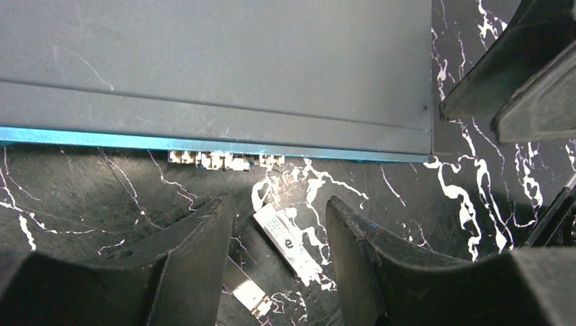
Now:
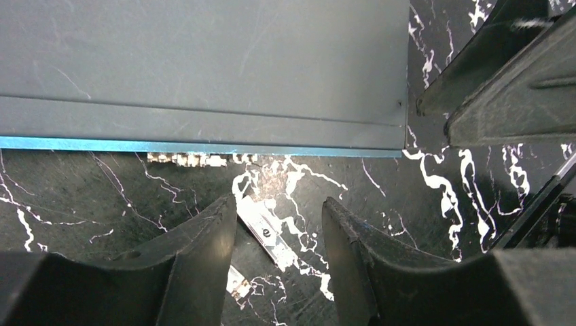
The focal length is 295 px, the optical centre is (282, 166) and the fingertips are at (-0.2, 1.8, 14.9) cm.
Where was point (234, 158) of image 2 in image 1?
[260, 160]
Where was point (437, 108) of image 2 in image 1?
[461, 112]
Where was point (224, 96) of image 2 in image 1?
[253, 93]
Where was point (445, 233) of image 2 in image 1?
[465, 246]
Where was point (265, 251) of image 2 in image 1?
[287, 264]
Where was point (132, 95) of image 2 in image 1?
[158, 87]
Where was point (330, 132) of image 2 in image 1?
[359, 134]
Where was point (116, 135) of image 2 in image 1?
[139, 130]
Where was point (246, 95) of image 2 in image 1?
[276, 92]
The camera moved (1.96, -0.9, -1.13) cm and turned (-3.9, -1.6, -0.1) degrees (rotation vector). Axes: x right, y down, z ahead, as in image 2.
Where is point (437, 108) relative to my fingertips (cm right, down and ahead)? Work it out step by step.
In image 1: (461, 112)
Lens distortion: small
Without the rotation = (461, 112) rotated by (3.9, 1.6, 0.1) degrees = (475, 90)
Shift in x = 475 - 437 = 38 px
Pixels from centre = 475 - 282 = 193 px
Depth = (focal length * move right - pixels from centre * move ahead) / shift = (295 * 1.96 - 193 * (-1.13)) / 38 = (578.2 - (-218.09)) / 38 = 796.29 / 38 = 21.0 cm
Right of the camera = (x - centre x) * depth / focal length = (437 - 282) * 21.0 / 295 = 11.0 cm
Down from the camera = (y - centre y) * depth / focal length = (108 - 166) * 21.0 / 295 = -4.1 cm
Offset = (right, down, depth) - fingertips = (11.0, -4.1, 21.0) - (-0.2, 1.8, 14.9) = (11.2, -5.9, 6.1) cm
Would the fingertips close on that exact spot? no
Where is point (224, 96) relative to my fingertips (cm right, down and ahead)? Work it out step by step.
In image 1: (253, 93)
Lens distortion: small
Without the rotation = (253, 93) rotated by (3.9, 1.6, 0.1) degrees = (261, 71)
Shift in x = 261 - 224 = 37 px
Pixels from centre = 261 - 282 = -21 px
Depth = (focal length * move right - pixels from centre * move ahead) / shift = (295 * 1.96 - (-21) * (-1.13)) / 37 = (578.2 - 23.73) / 37 = 554.47 / 37 = 15.0 cm
Right of the camera = (x - centre x) * depth / focal length = (224 - 282) * 15.0 / 295 = -2.9 cm
Down from the camera = (y - centre y) * depth / focal length = (96 - 166) * 15.0 / 295 = -3.6 cm
Offset = (right, down, depth) - fingertips = (-2.9, -3.6, 15.0) - (-0.2, 1.8, 14.9) = (-2.7, -5.4, 0.1) cm
Would the fingertips close on that exact spot? no
